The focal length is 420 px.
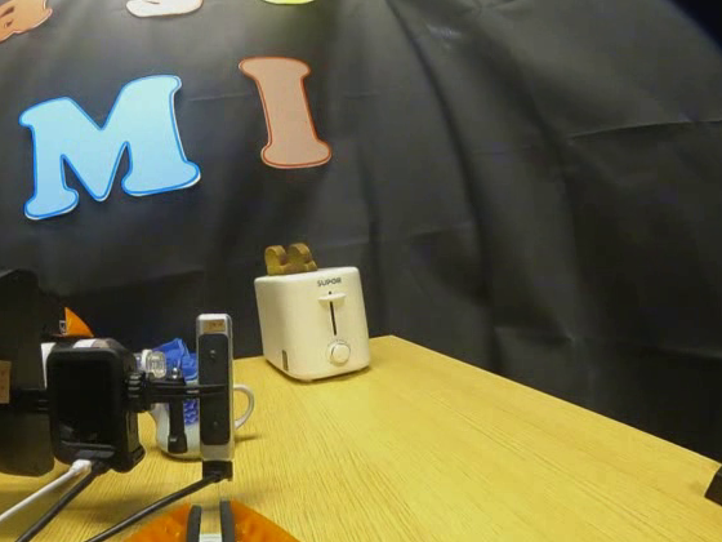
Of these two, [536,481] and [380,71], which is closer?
[536,481]

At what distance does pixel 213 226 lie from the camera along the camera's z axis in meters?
0.72

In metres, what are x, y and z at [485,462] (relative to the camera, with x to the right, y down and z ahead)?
(0.111, 0.158, 0.284)

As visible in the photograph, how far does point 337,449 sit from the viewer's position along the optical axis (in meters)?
0.33

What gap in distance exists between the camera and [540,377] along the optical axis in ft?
2.41

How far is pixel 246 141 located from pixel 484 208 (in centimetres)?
49.0

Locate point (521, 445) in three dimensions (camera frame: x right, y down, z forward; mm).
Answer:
(150, 152, 304)

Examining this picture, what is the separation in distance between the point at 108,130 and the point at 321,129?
0.44 meters

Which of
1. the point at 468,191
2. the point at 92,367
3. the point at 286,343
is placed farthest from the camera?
the point at 468,191

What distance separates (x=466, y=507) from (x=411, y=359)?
404 mm

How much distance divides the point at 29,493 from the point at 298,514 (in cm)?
23.4

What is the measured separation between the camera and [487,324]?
79.5 centimetres

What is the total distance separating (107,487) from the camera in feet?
0.79

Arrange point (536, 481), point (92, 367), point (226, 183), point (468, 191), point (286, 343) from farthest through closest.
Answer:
point (468, 191), point (226, 183), point (286, 343), point (536, 481), point (92, 367)

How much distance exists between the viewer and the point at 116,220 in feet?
2.13

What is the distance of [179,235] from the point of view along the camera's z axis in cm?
69.7

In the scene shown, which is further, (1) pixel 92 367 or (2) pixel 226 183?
(2) pixel 226 183

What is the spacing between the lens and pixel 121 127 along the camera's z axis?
26.28 inches

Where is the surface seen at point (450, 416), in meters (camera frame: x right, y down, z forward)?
(0.100, 0.156, 0.388)

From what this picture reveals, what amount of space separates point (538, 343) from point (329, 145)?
60.8cm

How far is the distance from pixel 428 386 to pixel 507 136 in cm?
61.0

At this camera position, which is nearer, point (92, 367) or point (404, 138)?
point (92, 367)

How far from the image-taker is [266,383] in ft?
1.81
